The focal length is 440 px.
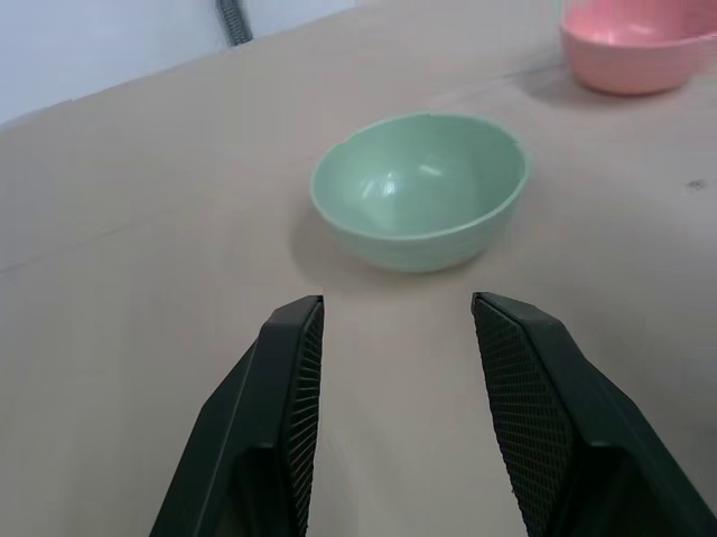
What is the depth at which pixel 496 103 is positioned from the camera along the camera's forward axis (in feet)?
1.35

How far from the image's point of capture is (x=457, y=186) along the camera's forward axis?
0.32 m

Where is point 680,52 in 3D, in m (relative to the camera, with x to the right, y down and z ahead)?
(0.240, -0.162, 0.326)

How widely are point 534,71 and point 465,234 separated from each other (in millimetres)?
299

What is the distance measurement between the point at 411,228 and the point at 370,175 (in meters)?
0.05

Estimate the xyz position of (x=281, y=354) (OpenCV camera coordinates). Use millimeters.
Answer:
(-12, 14, 71)

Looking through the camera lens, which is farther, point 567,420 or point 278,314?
point 278,314

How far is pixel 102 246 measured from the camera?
383 millimetres

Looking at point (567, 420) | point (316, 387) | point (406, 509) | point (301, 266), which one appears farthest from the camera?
point (301, 266)

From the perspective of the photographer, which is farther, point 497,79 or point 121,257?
point 497,79

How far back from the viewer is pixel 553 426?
0.207 ft

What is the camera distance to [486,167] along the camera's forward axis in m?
0.30

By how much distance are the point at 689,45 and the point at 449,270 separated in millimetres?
252

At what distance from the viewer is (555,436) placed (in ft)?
0.21

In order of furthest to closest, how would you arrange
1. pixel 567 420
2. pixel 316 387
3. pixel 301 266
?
pixel 301 266 → pixel 316 387 → pixel 567 420

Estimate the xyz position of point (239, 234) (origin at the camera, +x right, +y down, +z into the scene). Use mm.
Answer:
(-95, -28, 353)

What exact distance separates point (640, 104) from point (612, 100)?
2.3 cm

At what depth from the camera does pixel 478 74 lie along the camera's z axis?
0.46m

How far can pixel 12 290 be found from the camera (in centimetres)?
36.5

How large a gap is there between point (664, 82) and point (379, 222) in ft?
0.85

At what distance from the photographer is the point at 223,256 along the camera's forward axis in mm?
338

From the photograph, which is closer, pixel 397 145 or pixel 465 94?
pixel 397 145

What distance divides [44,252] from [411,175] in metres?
0.34
